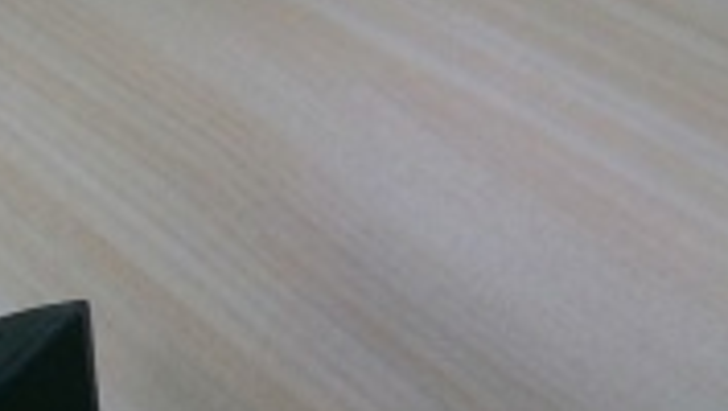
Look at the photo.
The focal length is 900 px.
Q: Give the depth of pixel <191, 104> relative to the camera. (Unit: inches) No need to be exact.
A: 6 inches
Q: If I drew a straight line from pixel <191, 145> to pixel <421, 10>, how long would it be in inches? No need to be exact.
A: 2 inches
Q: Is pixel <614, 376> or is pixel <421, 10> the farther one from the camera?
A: pixel <421, 10>
